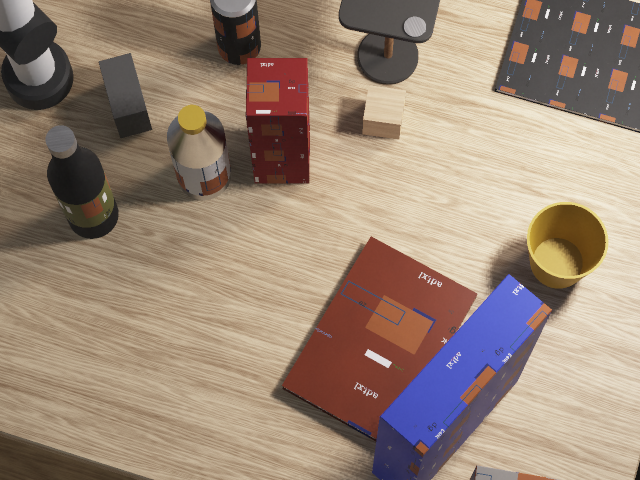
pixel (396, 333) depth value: 1.7 meters
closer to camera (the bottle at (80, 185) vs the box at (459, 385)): the box
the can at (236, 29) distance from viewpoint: 1.8 meters
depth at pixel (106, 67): 1.8 meters
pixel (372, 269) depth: 1.8 meters
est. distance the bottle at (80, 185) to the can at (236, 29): 0.3 meters
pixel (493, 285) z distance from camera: 1.8 meters
